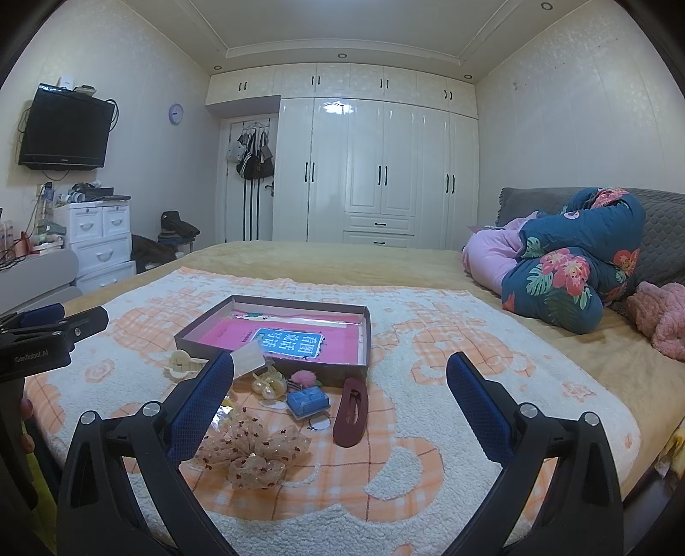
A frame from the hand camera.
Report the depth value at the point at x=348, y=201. ~275.6 centimetres
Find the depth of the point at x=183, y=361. ~30.2 centimetres
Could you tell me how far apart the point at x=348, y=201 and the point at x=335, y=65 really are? ~173.1 centimetres
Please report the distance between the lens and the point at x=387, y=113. ~248.1 centimetres
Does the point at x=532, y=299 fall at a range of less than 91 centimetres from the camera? Yes
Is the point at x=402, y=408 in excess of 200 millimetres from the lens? Yes
